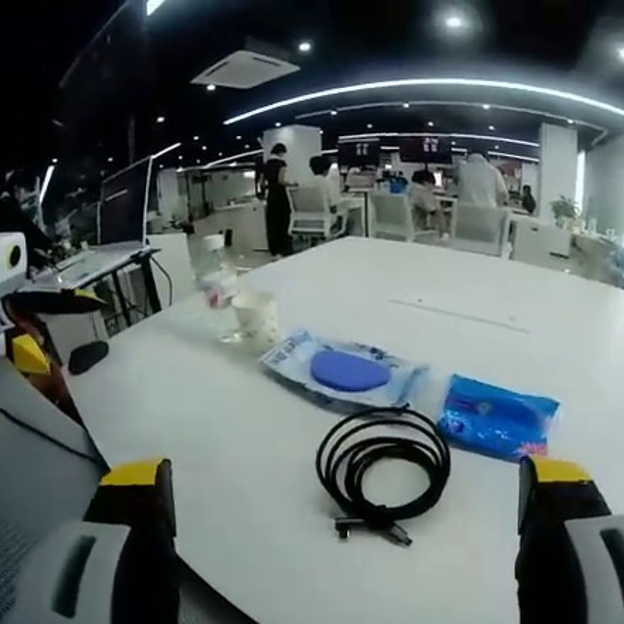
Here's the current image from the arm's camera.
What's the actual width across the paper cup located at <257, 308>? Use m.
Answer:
0.057 m
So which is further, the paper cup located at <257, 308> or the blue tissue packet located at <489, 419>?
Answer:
the paper cup
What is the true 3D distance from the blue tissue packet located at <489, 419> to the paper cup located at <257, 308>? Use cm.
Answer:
33.3 cm
